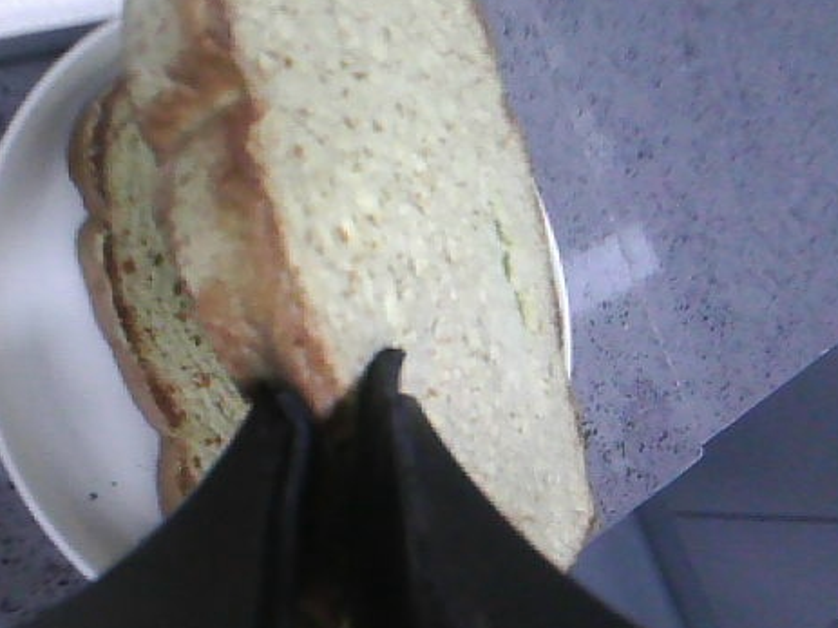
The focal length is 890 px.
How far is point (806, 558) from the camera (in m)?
1.110
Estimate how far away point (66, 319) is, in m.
0.226
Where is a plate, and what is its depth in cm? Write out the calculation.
Location: (76, 446)
Edges: (34, 90), (80, 571)
Apparent span = √((80 − 34)² + (571 − 90)²) = 483 px
Actual span ≈ 11.3 cm
Depth = focal length × actual span ÷ apparent span = 890 × 11.3 ÷ 483 = 20.8 cm
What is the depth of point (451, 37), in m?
0.170
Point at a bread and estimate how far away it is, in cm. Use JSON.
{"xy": [341, 194], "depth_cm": 12.8}
